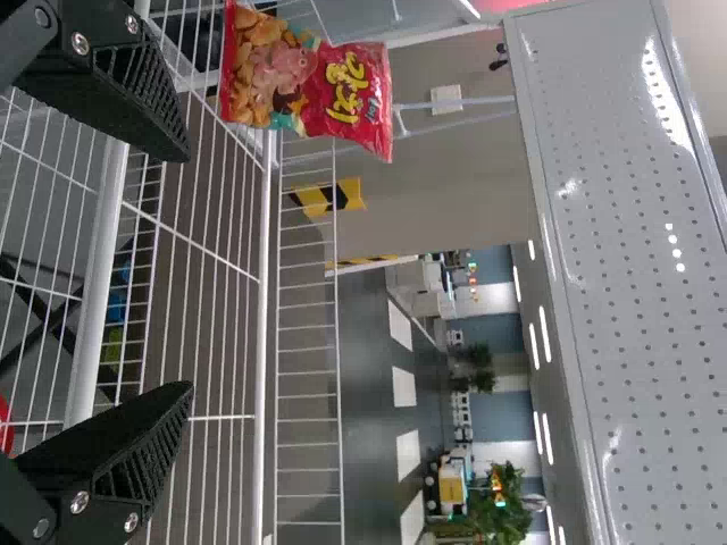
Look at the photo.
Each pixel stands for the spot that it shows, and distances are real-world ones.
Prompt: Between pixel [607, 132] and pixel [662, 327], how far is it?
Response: ~234 mm

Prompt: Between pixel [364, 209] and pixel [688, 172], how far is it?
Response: ~1407 mm

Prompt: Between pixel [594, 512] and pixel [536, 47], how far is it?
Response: ~545 mm

